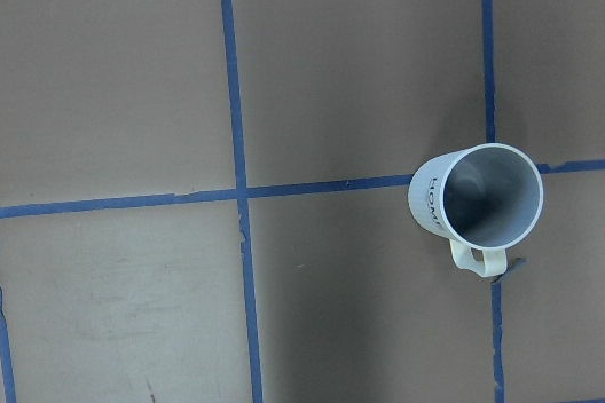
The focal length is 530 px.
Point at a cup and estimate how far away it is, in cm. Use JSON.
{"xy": [476, 196], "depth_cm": 50.1}
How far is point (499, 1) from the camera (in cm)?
49.2
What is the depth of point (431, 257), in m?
0.52
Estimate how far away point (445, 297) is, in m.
0.52
